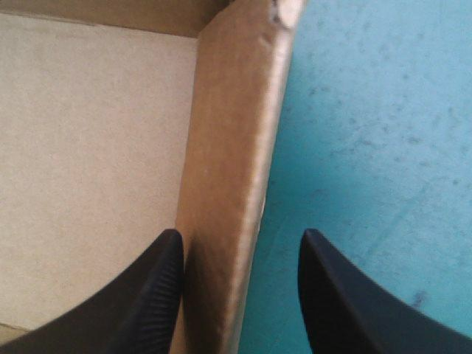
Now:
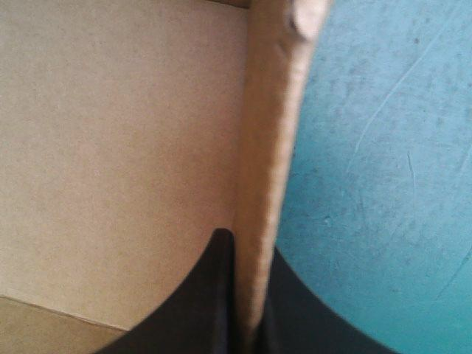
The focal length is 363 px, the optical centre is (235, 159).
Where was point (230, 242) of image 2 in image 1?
on the gripper
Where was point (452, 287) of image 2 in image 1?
out of view
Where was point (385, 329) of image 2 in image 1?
out of view
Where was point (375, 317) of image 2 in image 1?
out of view
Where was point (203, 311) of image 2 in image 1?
on the gripper
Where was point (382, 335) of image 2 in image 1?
out of view
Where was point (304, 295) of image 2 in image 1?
on the gripper
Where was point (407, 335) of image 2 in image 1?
out of view
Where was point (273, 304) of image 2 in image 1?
on the gripper
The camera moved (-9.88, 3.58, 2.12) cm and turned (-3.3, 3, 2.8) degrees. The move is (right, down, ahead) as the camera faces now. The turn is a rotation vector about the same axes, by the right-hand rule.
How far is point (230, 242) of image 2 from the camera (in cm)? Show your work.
In image 1: it moves with the camera, so can't triangulate
Depth by eye ≈ 10.7 cm
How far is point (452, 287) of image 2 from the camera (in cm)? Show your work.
In image 1: out of view, so can't triangulate
Depth by eye ≈ 17.7 cm
